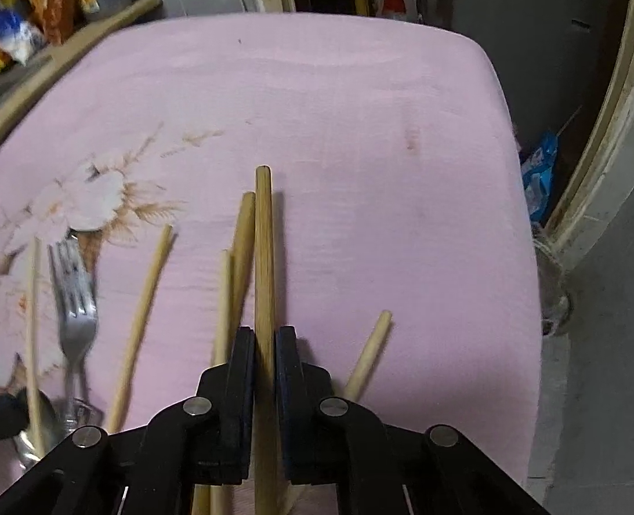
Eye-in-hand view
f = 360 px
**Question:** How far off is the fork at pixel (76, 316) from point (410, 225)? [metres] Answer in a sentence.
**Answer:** A straight line from point (410, 225) to the fork at pixel (76, 316) would be 0.172 m long.

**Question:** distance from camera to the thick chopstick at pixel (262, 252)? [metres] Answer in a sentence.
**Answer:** The thick chopstick at pixel (262, 252) is at a depth of 0.147 m.

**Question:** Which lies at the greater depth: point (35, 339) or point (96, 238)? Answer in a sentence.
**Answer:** Looking at point (35, 339) and point (96, 238), the one further back is point (96, 238).

